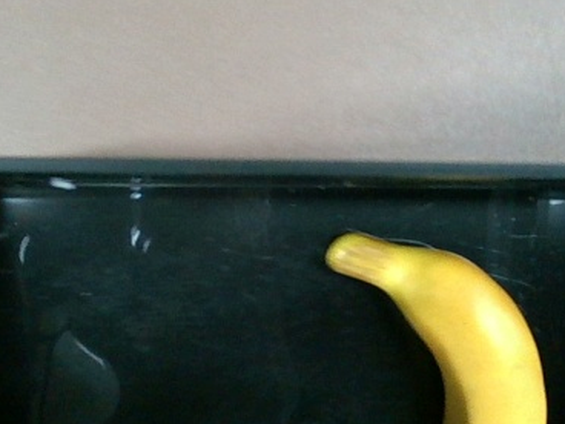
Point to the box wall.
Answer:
(238, 166)

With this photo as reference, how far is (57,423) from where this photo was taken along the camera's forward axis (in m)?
0.246

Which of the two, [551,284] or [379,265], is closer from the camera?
[379,265]

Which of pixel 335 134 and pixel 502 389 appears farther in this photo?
pixel 335 134

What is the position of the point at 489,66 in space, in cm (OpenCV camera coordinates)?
(8.8, -6.2, 25.9)

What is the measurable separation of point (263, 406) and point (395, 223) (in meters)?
0.099

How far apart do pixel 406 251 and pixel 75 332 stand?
0.141m

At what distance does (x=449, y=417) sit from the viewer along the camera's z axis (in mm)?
251

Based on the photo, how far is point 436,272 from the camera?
0.234 meters

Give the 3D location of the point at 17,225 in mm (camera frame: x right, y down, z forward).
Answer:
(-107, 5, 238)

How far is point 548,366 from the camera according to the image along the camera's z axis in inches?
10.75

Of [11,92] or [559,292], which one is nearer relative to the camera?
[11,92]

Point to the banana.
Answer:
(475, 351)

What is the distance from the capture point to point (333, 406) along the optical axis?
0.262 m

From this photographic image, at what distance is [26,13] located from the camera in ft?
0.763

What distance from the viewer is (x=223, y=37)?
9.57 inches

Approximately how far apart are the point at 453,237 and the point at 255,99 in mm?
104

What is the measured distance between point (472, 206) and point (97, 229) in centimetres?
16.0

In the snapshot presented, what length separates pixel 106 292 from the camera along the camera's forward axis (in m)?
0.245
